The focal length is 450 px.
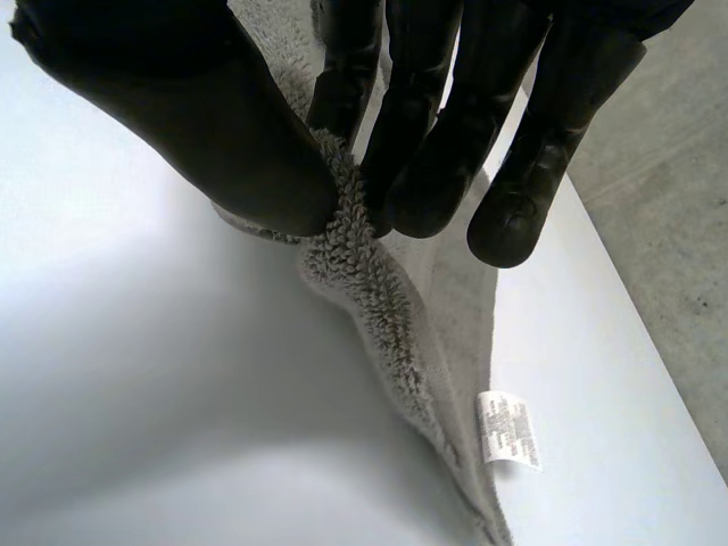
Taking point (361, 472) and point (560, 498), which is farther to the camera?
point (560, 498)

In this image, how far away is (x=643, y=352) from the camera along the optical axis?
58.4cm

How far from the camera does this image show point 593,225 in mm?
698

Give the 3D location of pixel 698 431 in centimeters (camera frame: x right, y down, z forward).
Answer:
(44.6, 21.4, 58.4)

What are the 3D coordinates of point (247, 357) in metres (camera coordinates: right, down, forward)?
(-0.053, 0.042, 0.212)

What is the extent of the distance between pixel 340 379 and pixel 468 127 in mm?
158

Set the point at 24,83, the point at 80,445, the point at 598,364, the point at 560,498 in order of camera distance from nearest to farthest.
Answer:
the point at 80,445 < the point at 24,83 < the point at 560,498 < the point at 598,364

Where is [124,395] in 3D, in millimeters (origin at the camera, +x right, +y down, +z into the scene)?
(-92, 49, 175)

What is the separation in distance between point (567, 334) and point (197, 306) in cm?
38.2

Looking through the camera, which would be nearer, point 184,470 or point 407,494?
point 184,470

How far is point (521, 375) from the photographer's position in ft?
1.193

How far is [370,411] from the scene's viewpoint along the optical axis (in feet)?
0.782

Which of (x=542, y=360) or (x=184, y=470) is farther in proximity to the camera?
(x=542, y=360)

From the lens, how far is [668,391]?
0.577 meters

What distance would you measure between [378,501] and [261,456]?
0.065 meters

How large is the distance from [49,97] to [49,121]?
0.047ft

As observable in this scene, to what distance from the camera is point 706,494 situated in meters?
0.506

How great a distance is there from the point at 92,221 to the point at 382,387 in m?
0.166

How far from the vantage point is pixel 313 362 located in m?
0.232

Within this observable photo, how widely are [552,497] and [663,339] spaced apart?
42.1 cm

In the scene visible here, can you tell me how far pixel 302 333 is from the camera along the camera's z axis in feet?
0.774

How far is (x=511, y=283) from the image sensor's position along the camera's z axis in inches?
16.68

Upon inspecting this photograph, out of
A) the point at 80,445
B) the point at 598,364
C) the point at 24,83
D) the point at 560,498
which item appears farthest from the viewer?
the point at 598,364
